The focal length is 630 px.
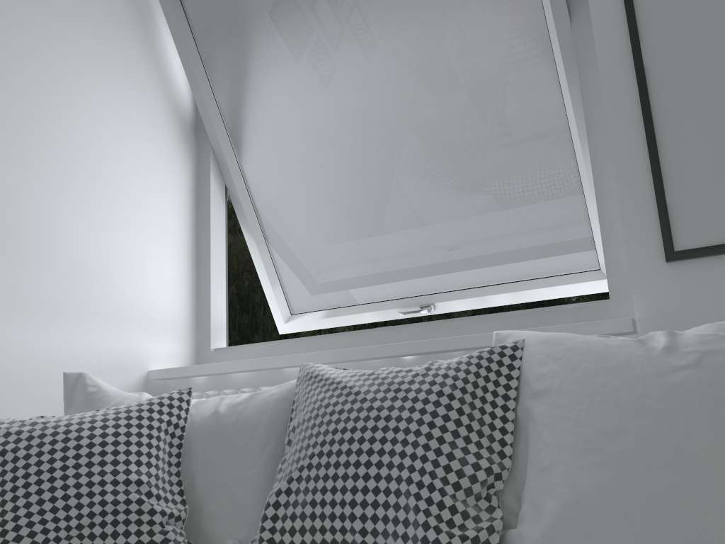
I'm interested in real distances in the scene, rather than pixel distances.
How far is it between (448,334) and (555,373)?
71 cm

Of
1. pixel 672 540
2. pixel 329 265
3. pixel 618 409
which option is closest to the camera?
pixel 672 540

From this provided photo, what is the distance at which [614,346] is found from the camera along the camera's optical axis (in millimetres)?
1010

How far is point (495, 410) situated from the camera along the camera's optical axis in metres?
1.08

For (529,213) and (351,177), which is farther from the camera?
(351,177)

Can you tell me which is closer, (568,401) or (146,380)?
(568,401)

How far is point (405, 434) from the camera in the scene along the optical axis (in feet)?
3.41

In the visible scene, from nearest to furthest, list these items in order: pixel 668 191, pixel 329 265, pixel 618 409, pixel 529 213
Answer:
pixel 618 409
pixel 668 191
pixel 529 213
pixel 329 265

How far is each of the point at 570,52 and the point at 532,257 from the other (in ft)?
2.04

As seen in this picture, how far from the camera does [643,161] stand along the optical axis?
142 cm

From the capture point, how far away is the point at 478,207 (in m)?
2.01

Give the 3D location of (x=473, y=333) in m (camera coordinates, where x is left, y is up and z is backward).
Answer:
(-0.30, -0.17, -1.69)

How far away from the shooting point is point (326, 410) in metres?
1.18

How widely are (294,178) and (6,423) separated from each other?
1289 mm

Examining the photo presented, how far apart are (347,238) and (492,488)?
4.45 feet

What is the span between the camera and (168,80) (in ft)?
7.43

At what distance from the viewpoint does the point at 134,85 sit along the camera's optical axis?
6.95 feet

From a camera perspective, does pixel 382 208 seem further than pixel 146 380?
Yes

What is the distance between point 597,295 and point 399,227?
13.1 feet

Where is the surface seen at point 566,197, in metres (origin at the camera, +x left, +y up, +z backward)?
(-0.62, 0.22, -1.89)

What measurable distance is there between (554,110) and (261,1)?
1.02 meters

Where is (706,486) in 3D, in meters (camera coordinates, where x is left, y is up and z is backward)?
(-0.42, -0.27, -0.77)

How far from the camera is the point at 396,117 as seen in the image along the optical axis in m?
2.02
